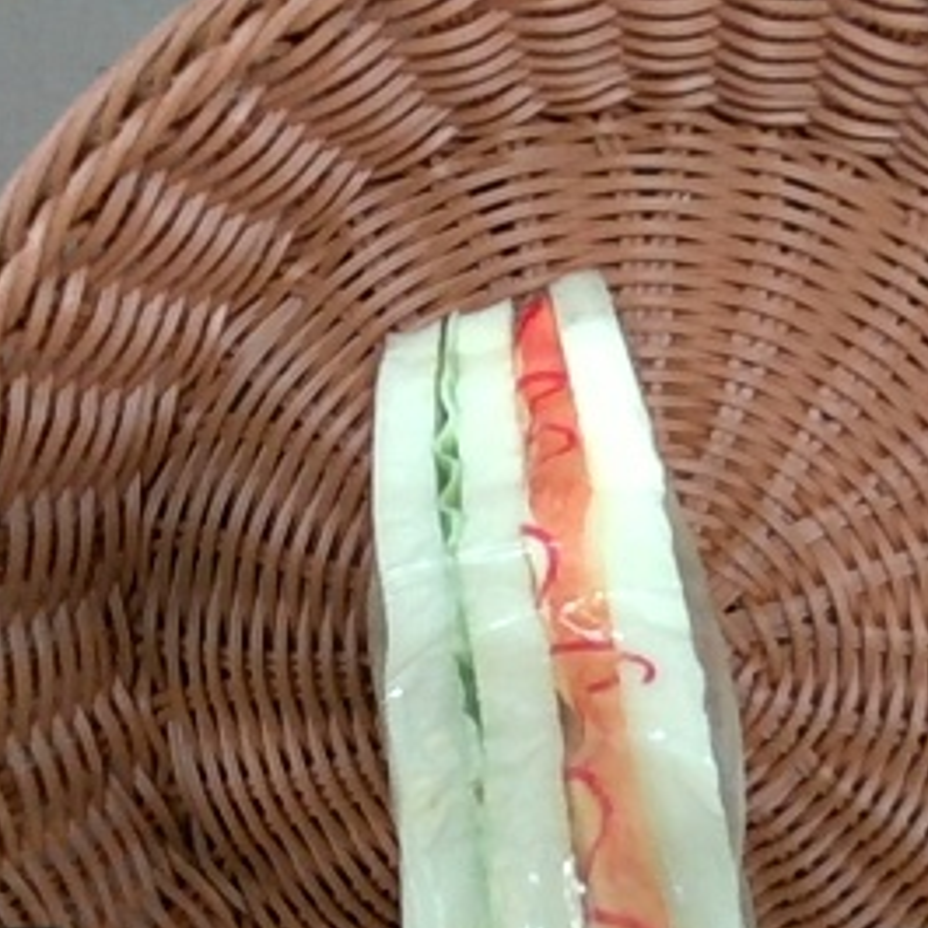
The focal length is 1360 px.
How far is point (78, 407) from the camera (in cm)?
26.4
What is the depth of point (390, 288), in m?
0.280
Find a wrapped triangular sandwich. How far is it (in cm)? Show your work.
Location: (555, 751)
Endpoints: (389, 771), (738, 736)
Size in pixels = sqrt((738 - 389)^2 + (771 - 736)^2) = 351 px
Physical size: about 5.3 cm
Depth = focal length * physical size / size in pixels = 1360 * 5.3 / 351 = 20.5 cm
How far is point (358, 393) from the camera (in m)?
0.283
